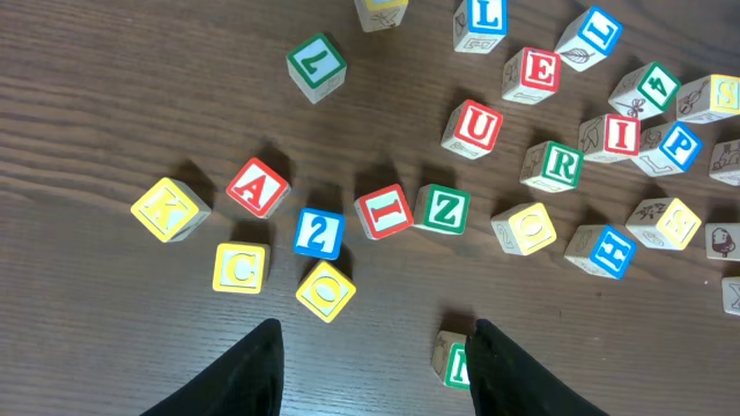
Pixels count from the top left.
[request] If the robot grabbed at the view's centre and missed the wooden cube at pixel [649, 87], which way should the next attempt move, left or right? Return JSON.
[reply] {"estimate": "right"}
[request] In a pixel editor, which arrow, left or right, would you hold to drag a marker placed on the wooden cube at pixel [649, 87] over to the wooden block at pixel [325, 294]? Return JSON.
[reply] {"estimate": "left"}
[request] Pushing a blind up over this picture from the bottom, which disappears first: the wooden cube at pixel [649, 87] or the wooden block at pixel [325, 294]? Return JSON.
[reply] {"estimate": "the wooden block"}
